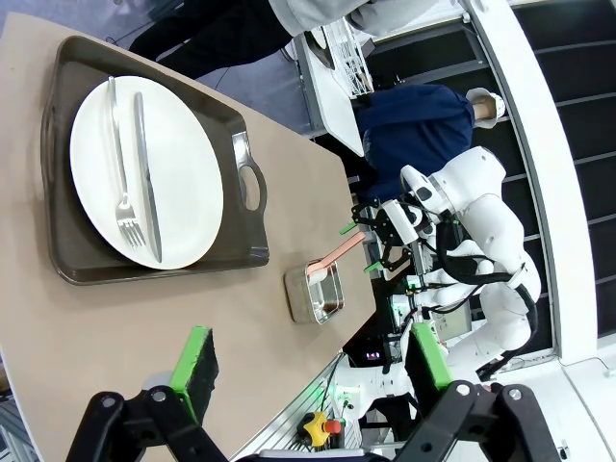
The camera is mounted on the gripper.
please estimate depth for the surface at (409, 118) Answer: 72.3in
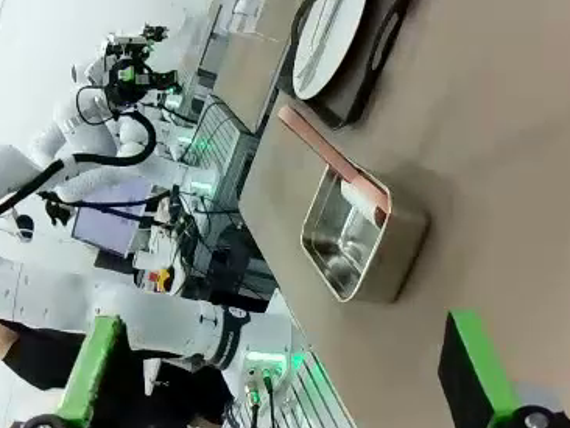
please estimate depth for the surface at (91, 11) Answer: 147.2in
